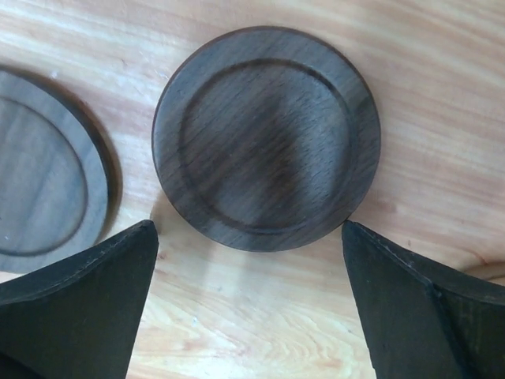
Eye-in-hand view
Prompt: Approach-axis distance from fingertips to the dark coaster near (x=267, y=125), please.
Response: Still 2.1 centimetres.

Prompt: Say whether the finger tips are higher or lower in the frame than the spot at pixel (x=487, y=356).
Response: In the frame, the finger tips appear higher than the spot at pixel (x=487, y=356).

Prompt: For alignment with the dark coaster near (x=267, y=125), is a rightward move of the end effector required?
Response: yes

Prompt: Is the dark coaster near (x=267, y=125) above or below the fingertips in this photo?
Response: The dark coaster near (x=267, y=125) appears above the fingertips in the photo.

